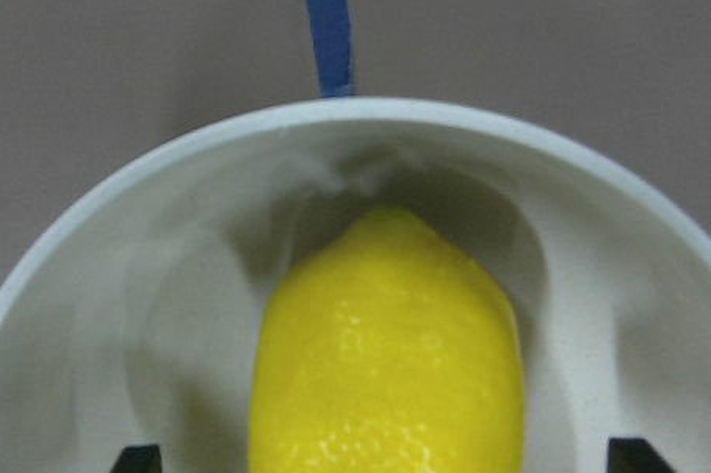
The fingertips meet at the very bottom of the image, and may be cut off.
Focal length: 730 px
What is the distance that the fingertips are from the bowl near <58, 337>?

0.073 meters.

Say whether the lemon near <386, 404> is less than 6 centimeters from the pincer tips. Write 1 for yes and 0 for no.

1

